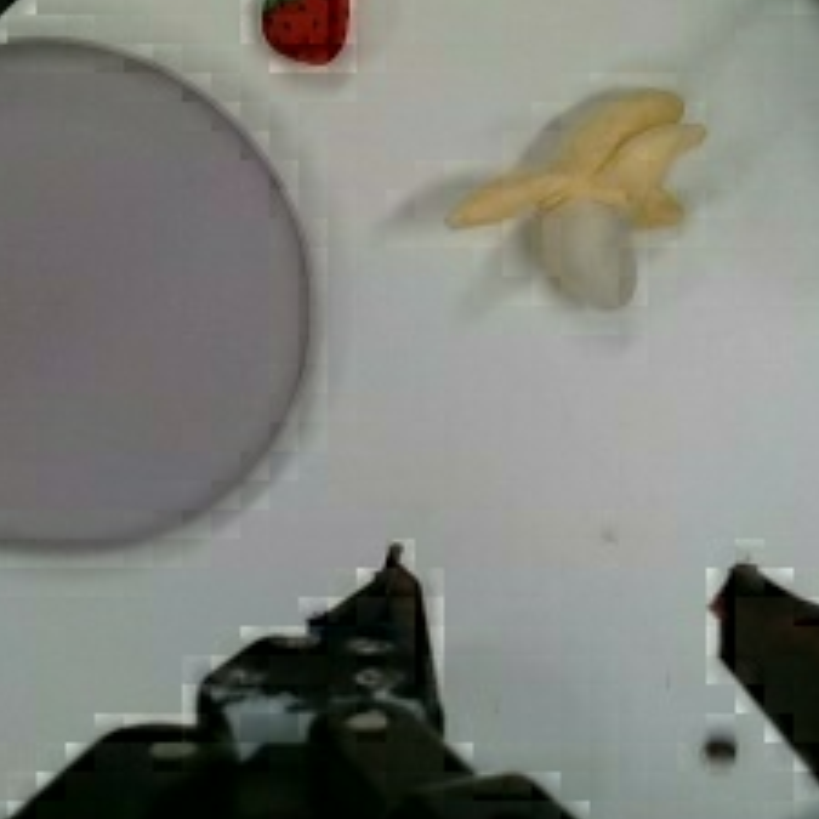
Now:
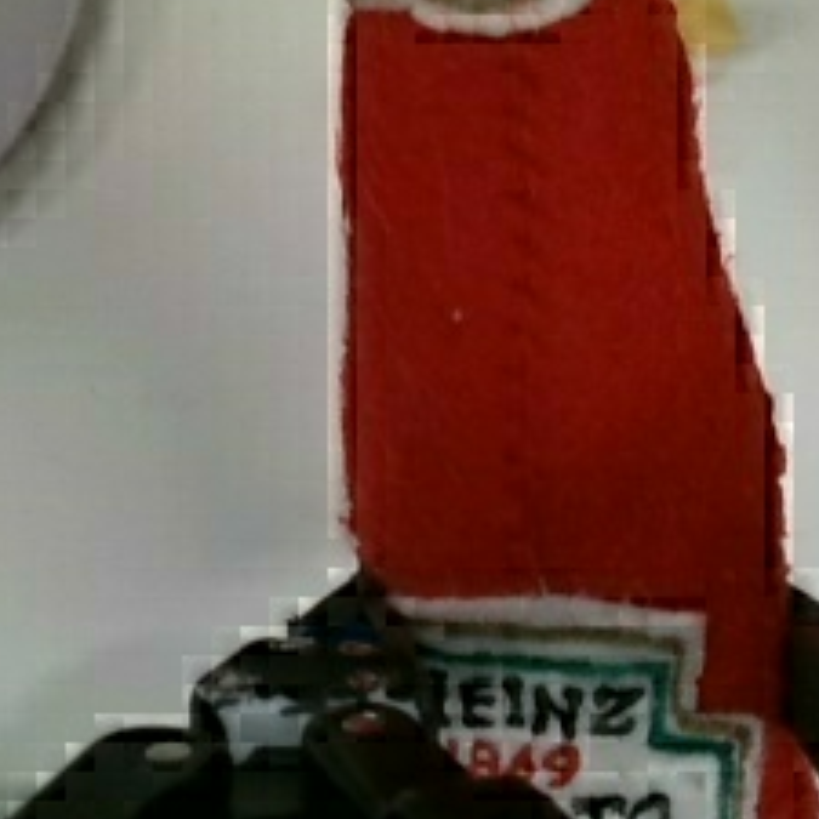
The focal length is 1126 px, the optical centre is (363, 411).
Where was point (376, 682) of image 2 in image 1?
on the gripper
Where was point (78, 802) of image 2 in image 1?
on the gripper
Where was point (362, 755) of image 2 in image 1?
on the gripper
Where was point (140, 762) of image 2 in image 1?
on the gripper
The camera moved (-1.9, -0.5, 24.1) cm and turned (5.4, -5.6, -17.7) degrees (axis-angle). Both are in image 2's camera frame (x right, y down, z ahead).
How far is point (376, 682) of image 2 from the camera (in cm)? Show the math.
In image 1: it moves with the camera, so can't triangulate
Estimated depth ≈ 12.3 cm
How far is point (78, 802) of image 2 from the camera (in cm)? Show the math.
In image 1: it moves with the camera, so can't triangulate
Estimated depth ≈ 9.7 cm
